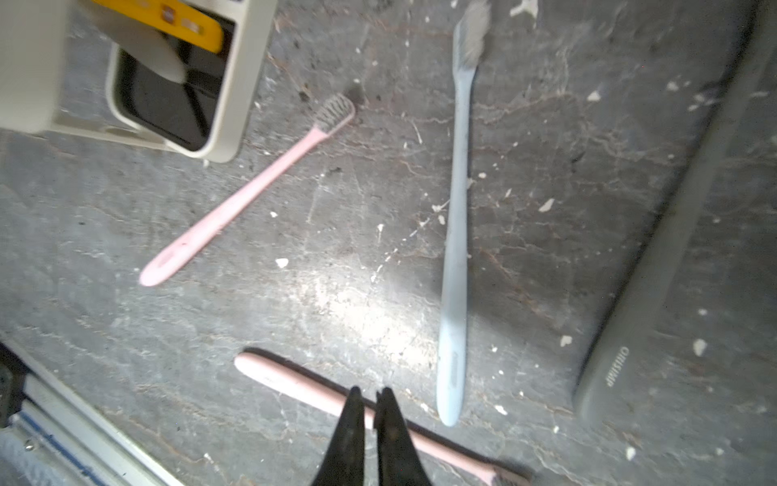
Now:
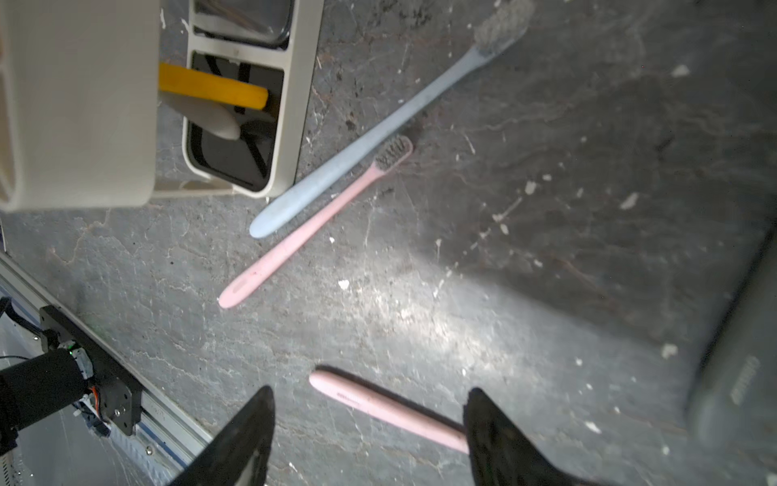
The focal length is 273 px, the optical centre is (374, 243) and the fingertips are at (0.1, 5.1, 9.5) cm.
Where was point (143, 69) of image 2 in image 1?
out of view
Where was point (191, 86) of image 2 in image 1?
[128, 4]
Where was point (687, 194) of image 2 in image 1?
[590, 204]
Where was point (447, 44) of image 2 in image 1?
[405, 33]
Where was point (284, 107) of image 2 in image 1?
[233, 63]
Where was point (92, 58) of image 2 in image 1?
out of view
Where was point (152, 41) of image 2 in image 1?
out of view
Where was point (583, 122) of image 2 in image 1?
[516, 129]
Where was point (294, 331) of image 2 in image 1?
[223, 309]
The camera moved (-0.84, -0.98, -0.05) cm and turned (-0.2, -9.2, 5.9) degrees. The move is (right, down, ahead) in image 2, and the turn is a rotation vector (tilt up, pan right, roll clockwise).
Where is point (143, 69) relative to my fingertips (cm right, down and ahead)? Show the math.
In image 1: out of view, so can't triangulate
Estimated depth: about 8.6 cm
Right of the camera: about -7.3 cm
Down from the camera: about -5.1 cm
Offset = (right, down, depth) - fingertips = (-7.3, -5.1, 8.6) - (0.1, 5.1, 9.5) = (-7.4, -10.2, -0.9) cm
Between the fingers? no
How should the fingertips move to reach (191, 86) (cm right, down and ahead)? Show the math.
In image 1: (128, 4)
Lens distortion: small, but non-square pixels can throw off triangulation
Estimated depth: about 12.1 cm
Right of the camera: about -8.1 cm
Down from the camera: about -6.5 cm
Offset = (right, down, depth) - fingertips = (-8.1, -6.5, 12.1) - (0.1, 5.1, 9.5) = (-8.2, -11.6, 2.6) cm
Between the fingers? no
